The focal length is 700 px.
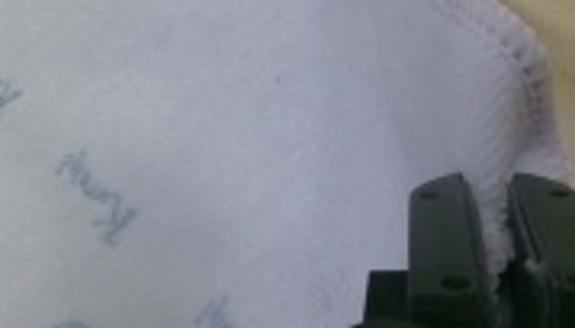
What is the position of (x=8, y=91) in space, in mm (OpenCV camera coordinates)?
(-67, -18, 188)

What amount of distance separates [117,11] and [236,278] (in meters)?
0.09

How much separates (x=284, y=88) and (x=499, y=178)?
62 millimetres

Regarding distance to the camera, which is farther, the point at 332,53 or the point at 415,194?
the point at 332,53

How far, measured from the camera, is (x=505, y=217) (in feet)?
0.32

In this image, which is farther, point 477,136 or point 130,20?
point 130,20

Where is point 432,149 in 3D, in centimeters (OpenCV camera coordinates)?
(2.6, -0.3, 12.0)

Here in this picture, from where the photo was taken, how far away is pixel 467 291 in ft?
0.24

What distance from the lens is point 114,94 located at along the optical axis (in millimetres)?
174

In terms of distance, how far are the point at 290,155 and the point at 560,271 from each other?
0.244 feet

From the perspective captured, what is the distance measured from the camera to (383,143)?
131mm

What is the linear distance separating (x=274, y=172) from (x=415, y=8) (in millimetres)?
44

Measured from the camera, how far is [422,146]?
12.3 cm

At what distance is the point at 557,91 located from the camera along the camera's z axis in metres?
0.14

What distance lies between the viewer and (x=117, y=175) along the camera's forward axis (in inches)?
6.21

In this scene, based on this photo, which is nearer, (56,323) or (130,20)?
(56,323)

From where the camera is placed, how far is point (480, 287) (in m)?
0.07
